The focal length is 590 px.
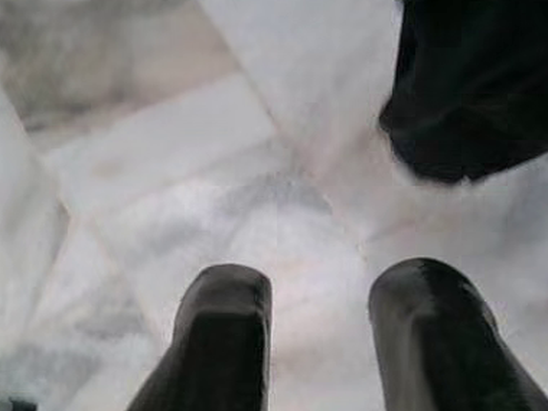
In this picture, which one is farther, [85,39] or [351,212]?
[85,39]

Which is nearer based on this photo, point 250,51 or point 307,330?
point 307,330

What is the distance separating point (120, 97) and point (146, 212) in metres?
0.175

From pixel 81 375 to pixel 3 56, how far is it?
1.593 ft

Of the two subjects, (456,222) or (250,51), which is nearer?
(456,222)

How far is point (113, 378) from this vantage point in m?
0.713

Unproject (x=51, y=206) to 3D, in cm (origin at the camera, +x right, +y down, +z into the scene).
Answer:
(-30.2, 0.3, 79.2)

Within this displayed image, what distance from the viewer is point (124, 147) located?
0.800 m

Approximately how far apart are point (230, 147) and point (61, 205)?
242 mm

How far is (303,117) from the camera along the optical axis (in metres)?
0.772

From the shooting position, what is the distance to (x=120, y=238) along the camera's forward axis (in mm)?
763

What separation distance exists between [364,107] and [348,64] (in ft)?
0.216

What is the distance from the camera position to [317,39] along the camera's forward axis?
2.629 feet

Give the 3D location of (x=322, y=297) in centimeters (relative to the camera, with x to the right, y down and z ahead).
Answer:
(5.9, 11.3, 70.2)

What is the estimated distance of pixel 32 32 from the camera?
34.69 inches

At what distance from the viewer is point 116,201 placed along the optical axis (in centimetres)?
78.0

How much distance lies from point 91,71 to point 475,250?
577 mm

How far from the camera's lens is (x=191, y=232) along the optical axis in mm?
751

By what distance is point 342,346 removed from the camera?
0.681 meters

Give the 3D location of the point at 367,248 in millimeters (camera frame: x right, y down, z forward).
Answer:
(114, 54, 710)

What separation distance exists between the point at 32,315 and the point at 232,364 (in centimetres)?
76.4
